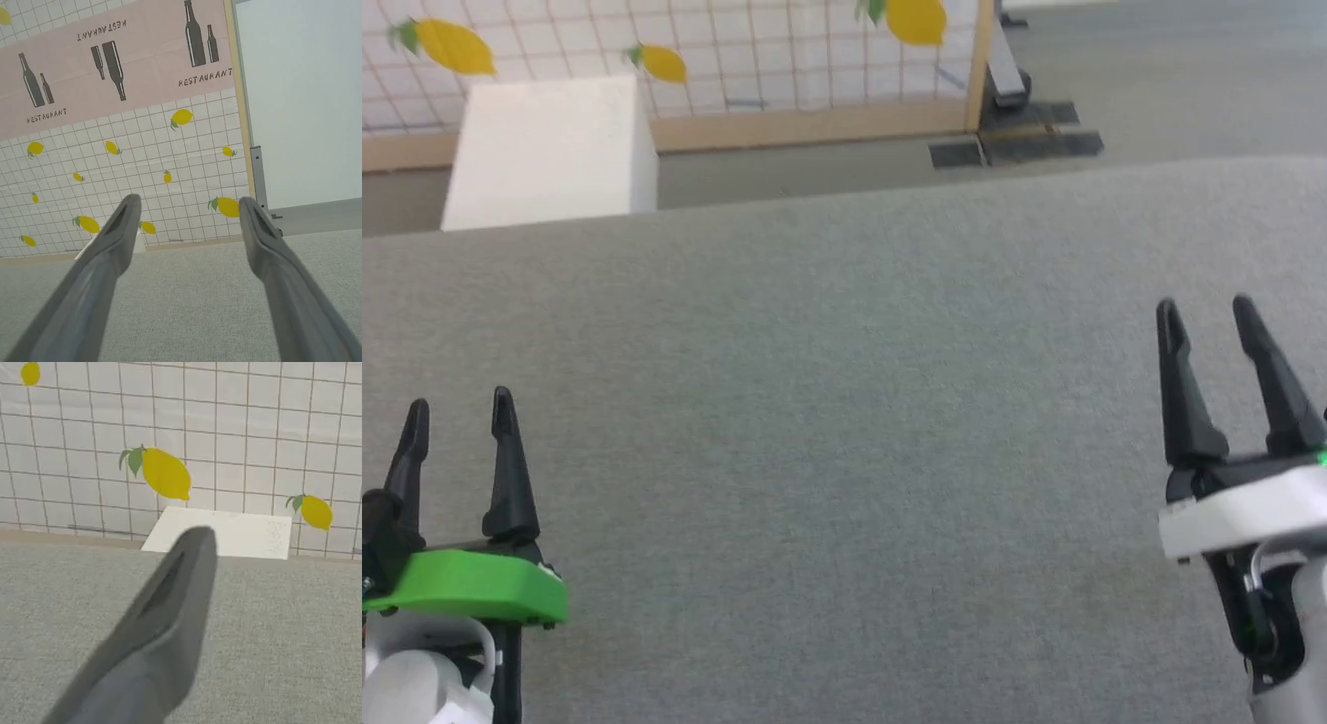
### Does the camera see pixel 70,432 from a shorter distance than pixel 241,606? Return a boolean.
False

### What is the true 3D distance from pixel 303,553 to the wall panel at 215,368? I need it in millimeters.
346 millimeters

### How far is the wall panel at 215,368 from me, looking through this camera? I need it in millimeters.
808 millimeters

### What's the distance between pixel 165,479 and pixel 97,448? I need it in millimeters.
119 millimeters

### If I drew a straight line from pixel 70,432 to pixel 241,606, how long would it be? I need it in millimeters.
637 millimeters

